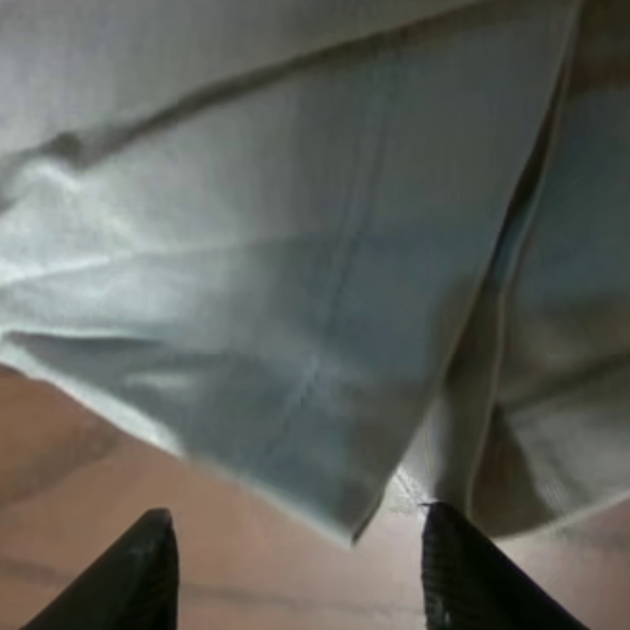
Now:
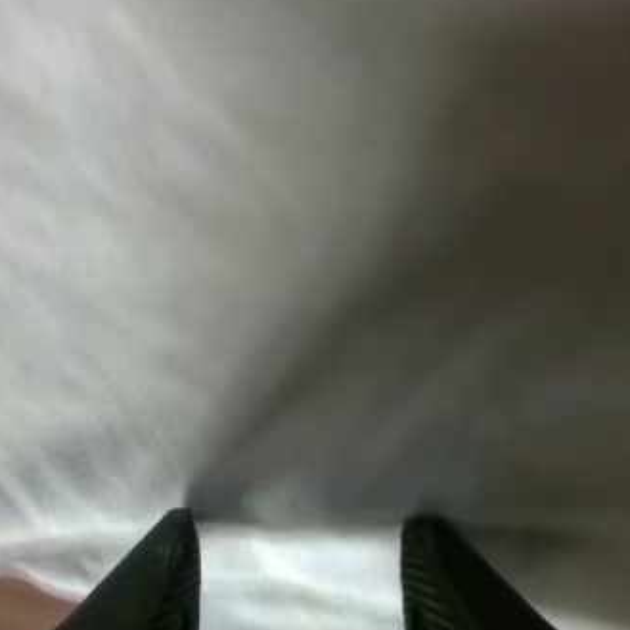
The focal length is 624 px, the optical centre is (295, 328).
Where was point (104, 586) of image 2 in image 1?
on the gripper
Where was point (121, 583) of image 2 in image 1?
on the gripper
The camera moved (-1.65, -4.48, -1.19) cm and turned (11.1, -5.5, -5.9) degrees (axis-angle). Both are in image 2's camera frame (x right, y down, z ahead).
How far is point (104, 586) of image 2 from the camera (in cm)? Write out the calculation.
In image 1: it moves with the camera, so can't triangulate
Depth by eye ≈ 7.0 cm
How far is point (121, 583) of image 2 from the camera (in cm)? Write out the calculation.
In image 1: it moves with the camera, so can't triangulate
Depth by eye ≈ 7.0 cm
